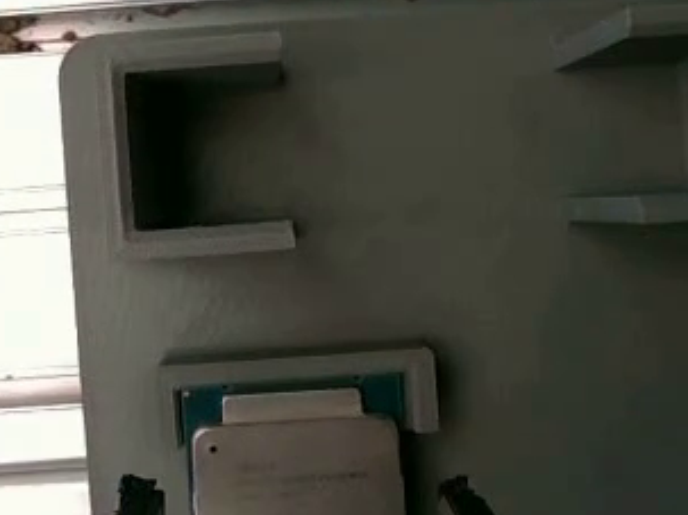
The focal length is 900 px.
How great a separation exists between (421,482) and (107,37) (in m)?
0.120

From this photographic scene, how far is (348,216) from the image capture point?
197mm

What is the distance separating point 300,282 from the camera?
19.7cm

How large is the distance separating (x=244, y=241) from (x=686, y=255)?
0.341ft

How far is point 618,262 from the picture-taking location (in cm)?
20.4

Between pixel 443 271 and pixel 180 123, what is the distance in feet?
0.216

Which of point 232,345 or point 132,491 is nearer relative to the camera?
point 132,491

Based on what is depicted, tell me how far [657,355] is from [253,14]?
11.7 centimetres

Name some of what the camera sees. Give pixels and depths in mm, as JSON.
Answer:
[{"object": "cpu", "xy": [298, 509], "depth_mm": 186}, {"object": "pale grey holder block", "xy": [555, 316], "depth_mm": 203}]

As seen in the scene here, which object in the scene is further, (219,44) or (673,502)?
(673,502)

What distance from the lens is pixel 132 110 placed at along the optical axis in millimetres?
162

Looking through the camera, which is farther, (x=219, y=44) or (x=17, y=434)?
(x=17, y=434)

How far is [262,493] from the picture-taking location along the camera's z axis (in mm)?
185

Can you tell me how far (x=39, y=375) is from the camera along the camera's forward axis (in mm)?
201

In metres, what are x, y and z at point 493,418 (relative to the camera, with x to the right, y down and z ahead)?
(0.033, 0.035, 0.204)

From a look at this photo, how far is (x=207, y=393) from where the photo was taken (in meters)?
0.186

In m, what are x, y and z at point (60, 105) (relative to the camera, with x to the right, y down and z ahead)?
(-0.063, -0.034, 0.193)

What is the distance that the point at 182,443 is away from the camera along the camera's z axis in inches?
7.34
